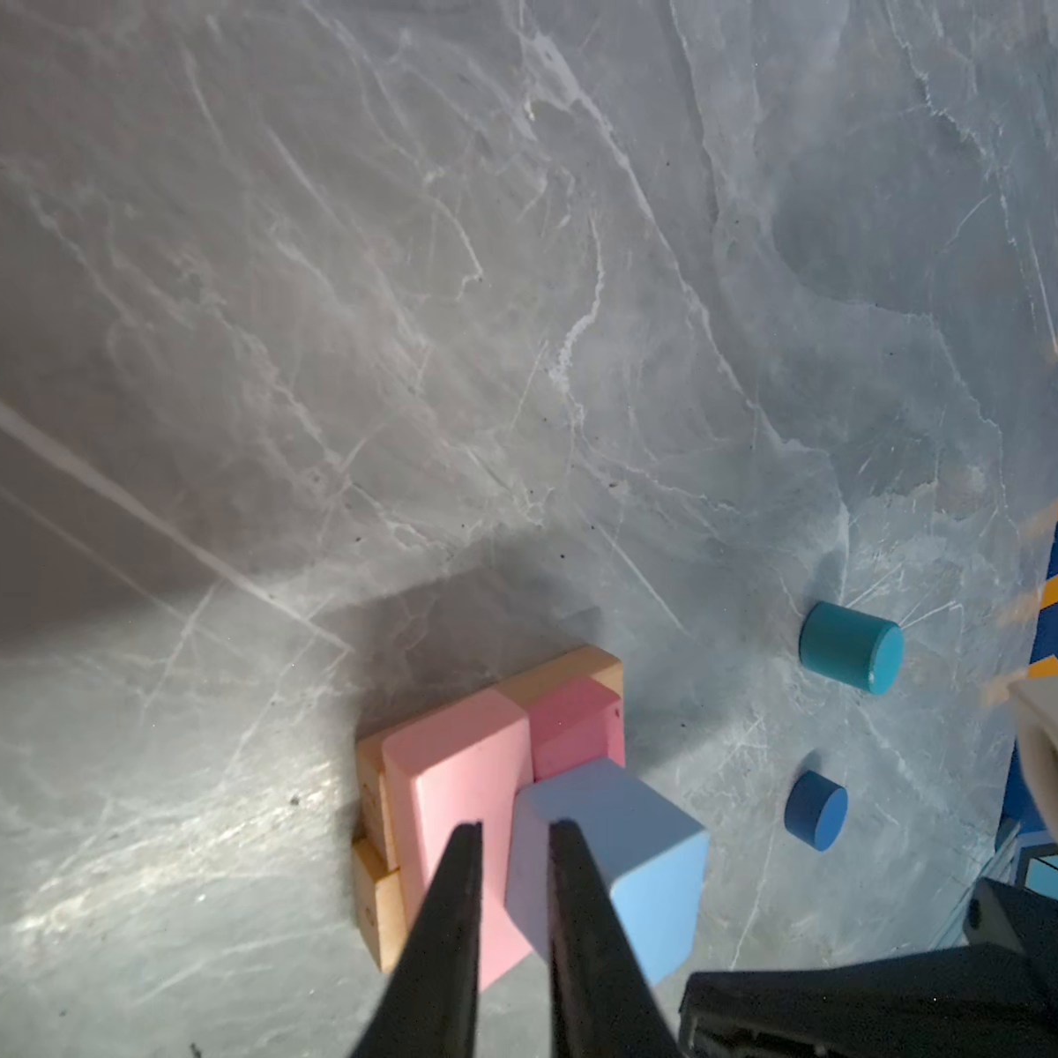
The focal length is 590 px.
would the teal cylinder near x=847, y=641 be more than 10 mm across
(yes/no)
yes
Nearer to camera: the light-blue cube near x=647, y=843, or the teal cylinder near x=847, y=641?
the light-blue cube
Could you tell me how far apart the teal cylinder near x=847, y=641 and the light-blue cube near x=647, y=843 really are (millimeters)?
roughly 171 mm
